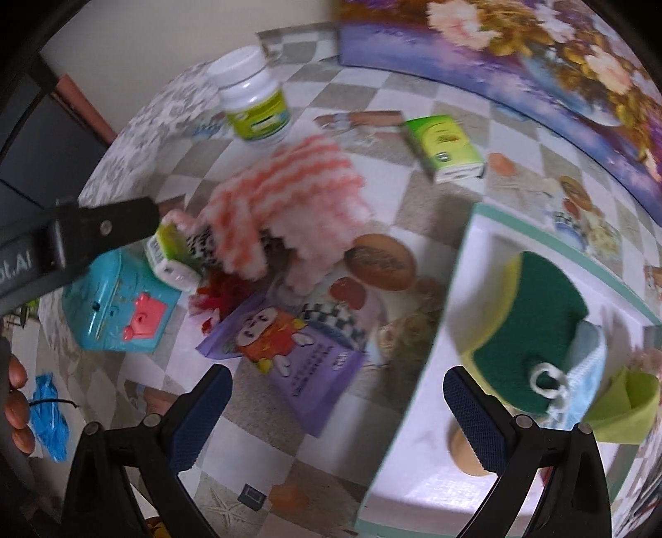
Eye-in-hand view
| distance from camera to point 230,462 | 156 millimeters. |
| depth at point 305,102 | 236 millimeters. |
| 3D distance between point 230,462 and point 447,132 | 326 millimeters. |
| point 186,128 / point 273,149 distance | 187 millimeters. |
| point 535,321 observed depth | 121 millimeters. |
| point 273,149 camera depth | 221 millimeters. |
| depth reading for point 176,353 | 184 millimeters. |
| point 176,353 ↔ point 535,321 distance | 270 millimeters. |
